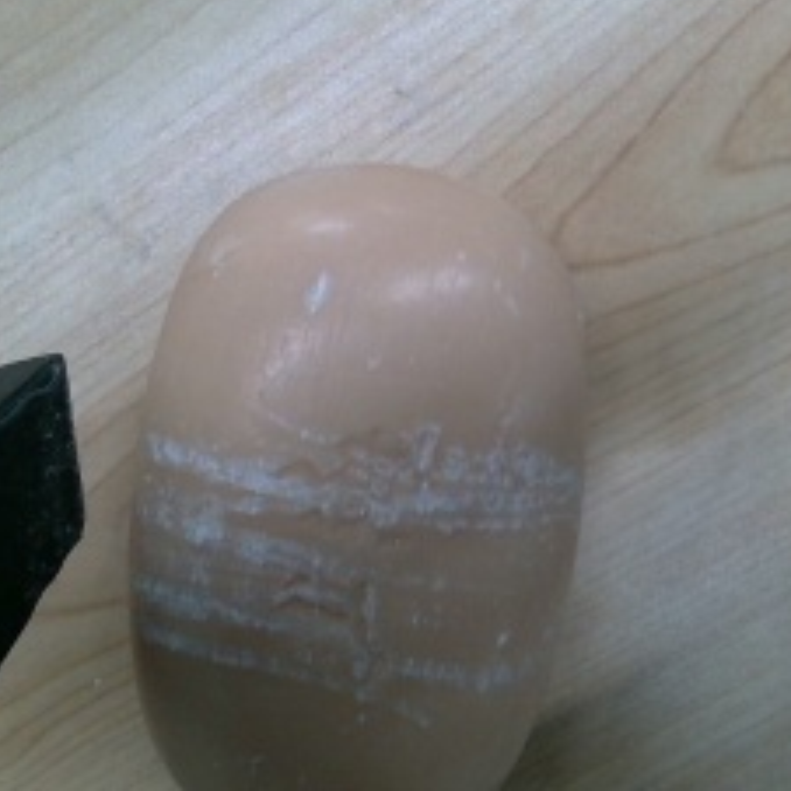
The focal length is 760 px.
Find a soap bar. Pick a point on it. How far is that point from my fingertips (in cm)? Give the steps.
Where the fingertips would meet: at (432, 421), depth ≈ 11.4 cm
Soap bar: at (362, 477), depth ≈ 7.6 cm
Forward = object depth - fingertip depth = 7.6 - 11.4 = -3.8 cm
Right of the fingertips ≈ -1.0 cm
Down from the fingertips ≈ 0.3 cm
Straight-line distance = √(forward² + right² + down²) = √((-3.8)² + (-1.0)² + 0.3²) = 3.9 cm
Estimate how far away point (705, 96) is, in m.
0.109
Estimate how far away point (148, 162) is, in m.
0.111
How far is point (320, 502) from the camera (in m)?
0.075
